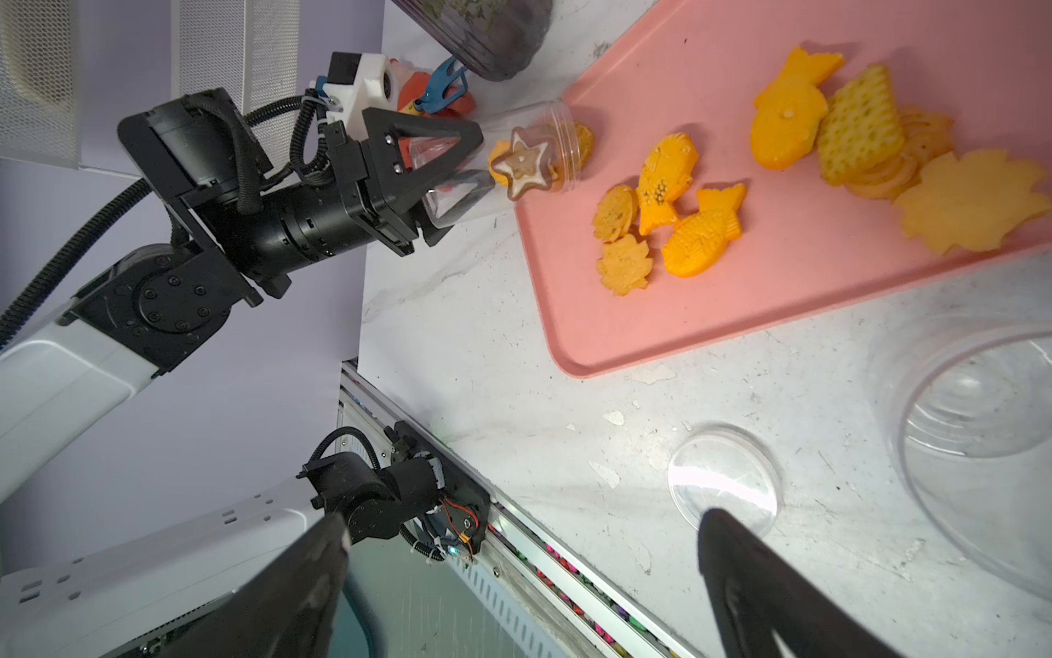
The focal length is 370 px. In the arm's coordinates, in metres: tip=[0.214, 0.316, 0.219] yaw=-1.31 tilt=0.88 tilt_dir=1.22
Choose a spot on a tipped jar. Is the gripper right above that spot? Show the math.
Tipped jar: pixel (541, 149)
Spot straight below the gripper: (744, 405)
Error right in the picture ≈ -0.114 m
Error up in the picture ≈ 0.166 m
Picture right, in the arm's axes = (cos(yaw), sin(yaw)) = (cos(-1.31), sin(-1.31)) = (0.258, -0.966)
Picture up, in the arm's axes = (-sin(yaw), cos(yaw)) = (0.966, 0.258)
Move = error right × picture right + error up × picture up = -0.114 × (0.258, -0.966) + 0.166 × (0.966, 0.258) = (0.131, 0.153) m
Goal = tip + move = (0.214, 0.316) + (0.131, 0.153) = (0.345, 0.469) m
Length of the move = √(0.131² + 0.153²) = 0.201 m
Lined up (within 0.02 m)? 0.201 ≥ 0.02, so no
